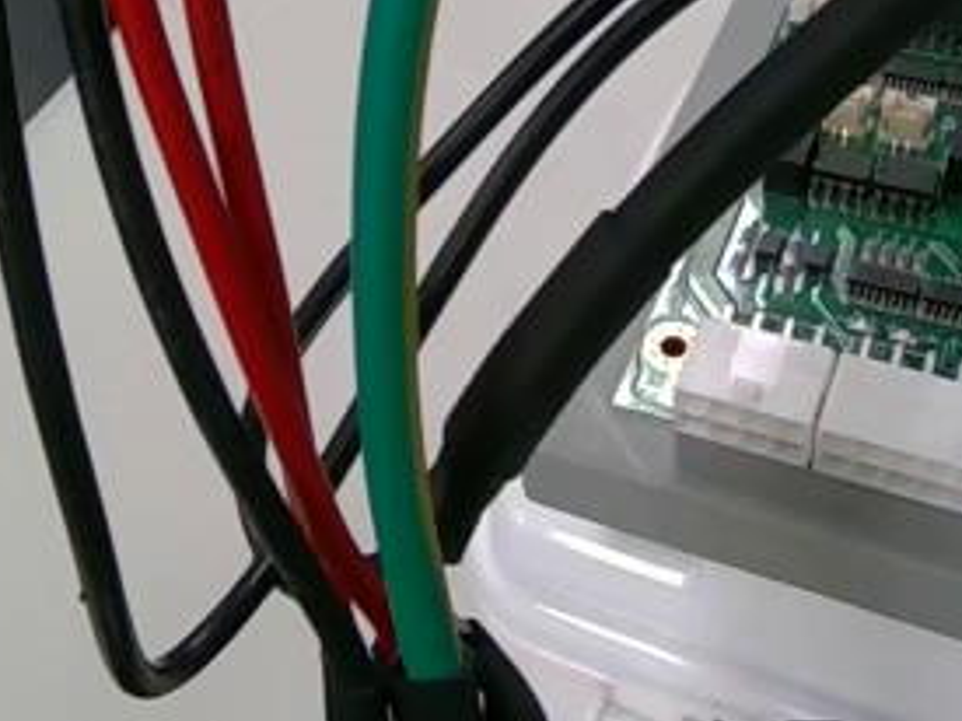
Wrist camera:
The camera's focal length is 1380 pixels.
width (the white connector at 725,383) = 0.02 meters.
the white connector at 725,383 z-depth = 0.18 meters.
